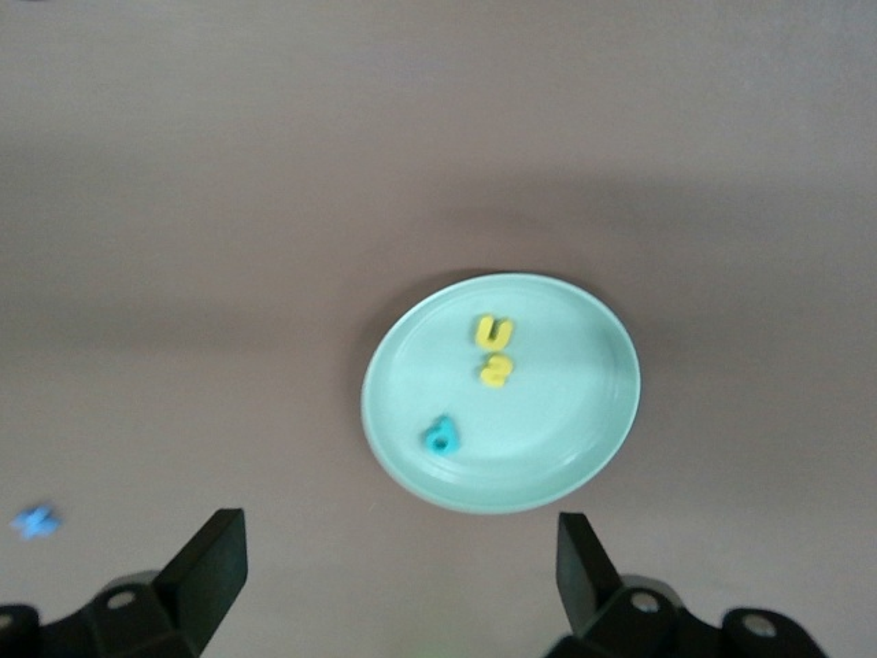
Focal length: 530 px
Sideways distance, fingertips to the blue plate located at (476, 439) in cm? Use a full sentence.
Answer: The lateral move that lines the hand up with the blue plate located at (476, 439) is 4.0 cm to the right.
From the tips of the fingers, how far forward along the approach axis is the blue plate located at (476, 439) in cm? Use a full sentence.
Answer: The gripper's remaining advance to be level with the blue plate located at (476, 439) is 25.0 cm.
